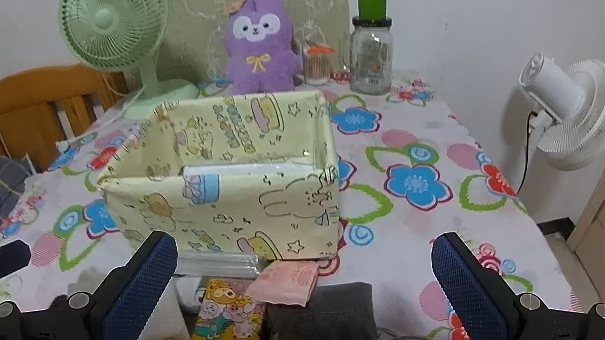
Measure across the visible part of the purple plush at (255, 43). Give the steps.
Real span ≈ 13.0 cm
Edges: (224, 45), (292, 41)
Span in the image = √((292 − 224)² + (45 − 41)²) = 68 px
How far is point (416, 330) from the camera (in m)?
0.19
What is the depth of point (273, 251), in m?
0.24
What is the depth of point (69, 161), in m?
0.42
